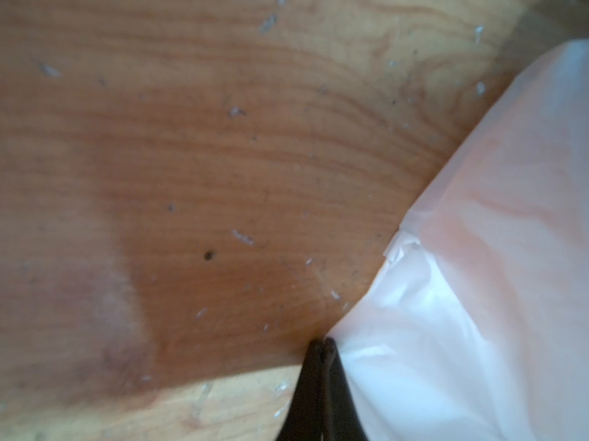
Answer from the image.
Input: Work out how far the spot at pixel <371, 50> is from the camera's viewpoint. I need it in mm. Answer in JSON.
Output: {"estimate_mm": 62}
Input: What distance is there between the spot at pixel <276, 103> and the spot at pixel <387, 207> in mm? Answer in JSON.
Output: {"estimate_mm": 47}
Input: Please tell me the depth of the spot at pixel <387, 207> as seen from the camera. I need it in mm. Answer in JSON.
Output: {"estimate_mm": 81}
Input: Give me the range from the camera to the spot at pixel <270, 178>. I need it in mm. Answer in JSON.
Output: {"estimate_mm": 68}
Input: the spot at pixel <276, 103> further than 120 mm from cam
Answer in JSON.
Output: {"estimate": false}
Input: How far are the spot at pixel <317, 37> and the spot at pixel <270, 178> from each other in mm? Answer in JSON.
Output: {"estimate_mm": 34}
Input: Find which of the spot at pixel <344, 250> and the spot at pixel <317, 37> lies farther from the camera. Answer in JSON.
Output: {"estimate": "spot at pixel <344, 250>"}
